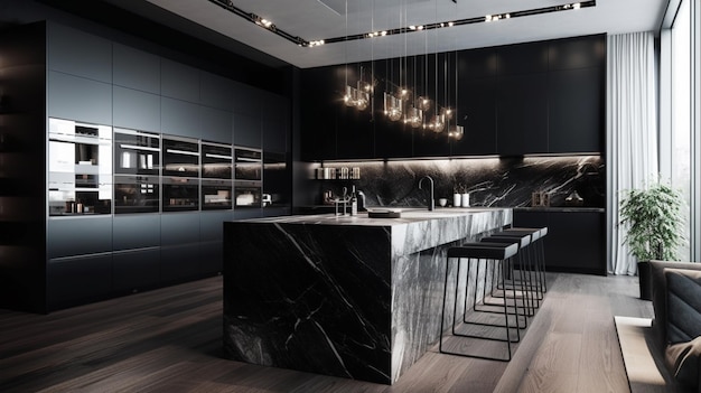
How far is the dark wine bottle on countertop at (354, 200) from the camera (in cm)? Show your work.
Edge pixels: (353, 184), (354, 216)
True size ≈ 25.5 cm
Size in pixels = sqrt((354 - 353)^2 + (216 - 184)^2) = 32 px
Focal length ≈ 540 px
Depth = focal length * true size / size in pixels = 540 * 25.5 / 32 = 430.3 cm
